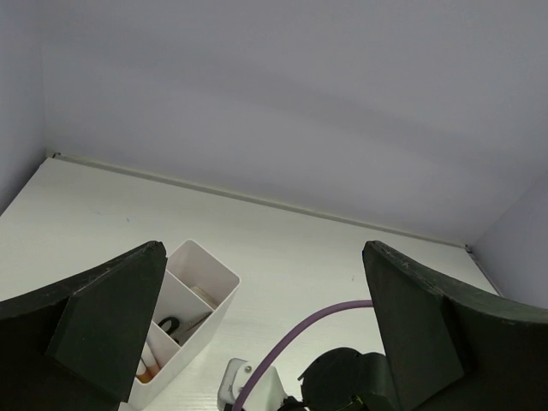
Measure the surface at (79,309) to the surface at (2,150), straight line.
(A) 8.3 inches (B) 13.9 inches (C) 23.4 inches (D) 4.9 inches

C

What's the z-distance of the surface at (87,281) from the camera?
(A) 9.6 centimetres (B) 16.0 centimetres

A

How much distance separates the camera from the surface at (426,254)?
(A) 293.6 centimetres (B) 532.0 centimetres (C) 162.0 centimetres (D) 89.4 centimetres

D

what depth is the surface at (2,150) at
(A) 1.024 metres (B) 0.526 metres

B

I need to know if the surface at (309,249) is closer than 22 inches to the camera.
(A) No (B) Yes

A

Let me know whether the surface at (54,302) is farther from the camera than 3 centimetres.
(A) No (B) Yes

B

